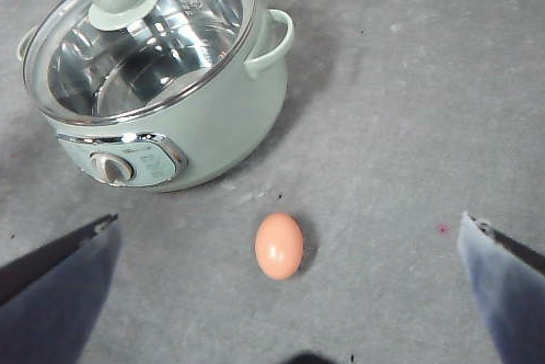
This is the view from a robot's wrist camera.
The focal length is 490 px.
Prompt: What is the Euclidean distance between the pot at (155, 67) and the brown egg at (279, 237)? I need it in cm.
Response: About 26.3 cm

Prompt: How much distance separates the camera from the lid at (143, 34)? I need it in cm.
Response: About 54.1 cm

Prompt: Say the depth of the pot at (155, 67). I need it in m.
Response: About 0.566 m

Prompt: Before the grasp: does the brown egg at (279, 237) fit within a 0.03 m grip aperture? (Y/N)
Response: N

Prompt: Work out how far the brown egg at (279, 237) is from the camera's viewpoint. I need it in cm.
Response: About 42.4 cm

